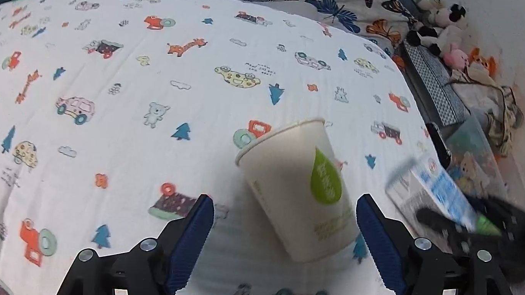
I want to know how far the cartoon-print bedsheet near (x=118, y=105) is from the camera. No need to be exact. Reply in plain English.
I'd say 18 cm.
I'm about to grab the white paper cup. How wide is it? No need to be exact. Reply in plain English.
roughly 5 cm
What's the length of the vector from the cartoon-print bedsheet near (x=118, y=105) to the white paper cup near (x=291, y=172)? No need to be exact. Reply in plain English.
It comes to 17 cm.
